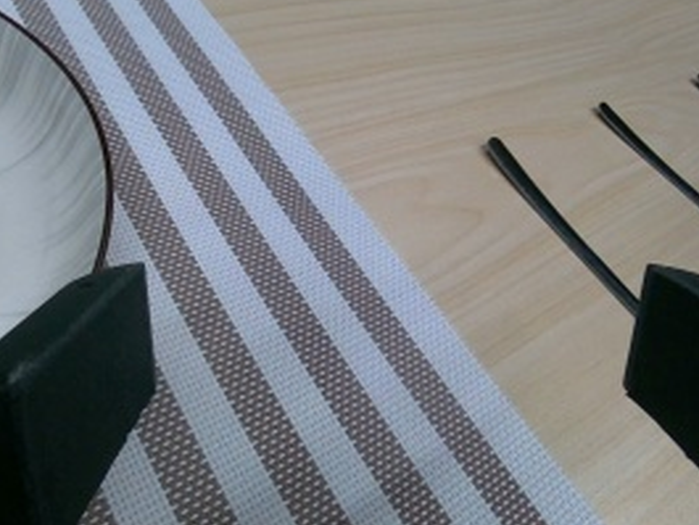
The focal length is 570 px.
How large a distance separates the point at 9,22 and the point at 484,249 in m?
0.16

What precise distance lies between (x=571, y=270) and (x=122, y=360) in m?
0.17

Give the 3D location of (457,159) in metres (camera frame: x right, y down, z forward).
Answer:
(0.043, -0.041, 0.229)

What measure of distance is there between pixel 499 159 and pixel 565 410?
0.344 ft

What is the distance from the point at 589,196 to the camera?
0.784ft

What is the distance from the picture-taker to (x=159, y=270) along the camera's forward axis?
16.2 centimetres

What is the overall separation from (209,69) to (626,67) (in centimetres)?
23.2

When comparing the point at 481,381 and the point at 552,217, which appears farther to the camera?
the point at 552,217

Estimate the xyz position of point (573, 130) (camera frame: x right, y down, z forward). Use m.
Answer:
(0.104, -0.061, 0.265)

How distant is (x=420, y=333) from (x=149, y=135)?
0.364 ft

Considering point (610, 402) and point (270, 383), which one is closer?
point (270, 383)

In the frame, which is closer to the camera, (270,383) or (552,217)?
(270,383)

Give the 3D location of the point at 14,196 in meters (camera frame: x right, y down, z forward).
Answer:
(-0.090, -0.018, 0.152)

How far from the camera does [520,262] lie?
205 millimetres

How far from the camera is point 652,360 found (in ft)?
0.31

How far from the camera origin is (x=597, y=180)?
0.25 m

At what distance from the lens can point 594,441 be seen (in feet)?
0.56

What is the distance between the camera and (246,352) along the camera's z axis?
0.511ft

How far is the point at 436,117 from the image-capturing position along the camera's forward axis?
242 mm

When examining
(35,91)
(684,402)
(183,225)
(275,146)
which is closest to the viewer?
(684,402)

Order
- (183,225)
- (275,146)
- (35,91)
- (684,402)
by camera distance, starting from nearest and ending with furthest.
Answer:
(684,402)
(35,91)
(183,225)
(275,146)

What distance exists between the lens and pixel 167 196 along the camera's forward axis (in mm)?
178
